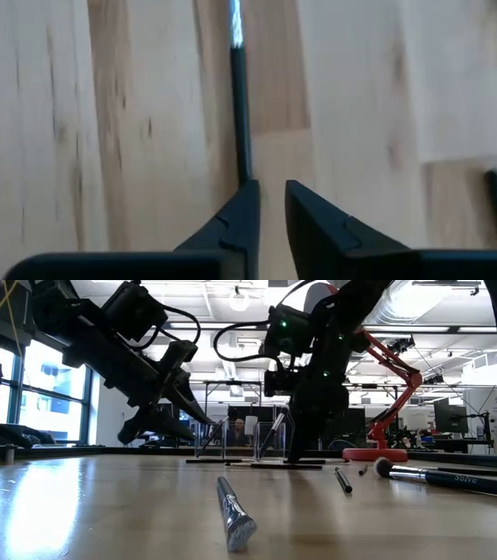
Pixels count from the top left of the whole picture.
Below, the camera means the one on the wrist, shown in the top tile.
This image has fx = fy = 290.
Q1. So is pixel x=142, y=46 further from the camera than 0.2m, would you say? Answer yes or no.
A1. No.

Q2. What is the distance between the camera and the dark handle at x=244, y=173, in metres?
A2. 0.116m.

Q3. Checking: how far is pixel x=308, y=135 from my camera right now, in metres?
A3. 0.118m.

Q4. Is pixel x=216, y=138 less than 0.3m from the camera? Answer yes or no.
A4. Yes.

Q5. I'd like the distance from the camera to pixel x=84, y=229. Use metres.
A5. 0.115m.

Q6. What depth does the camera see pixel x=238, y=55 at, in metres?
A6. 0.119m.

Q7. how far away is pixel x=244, y=97 from the camera in this shot
Use metres.
A7. 0.118m.

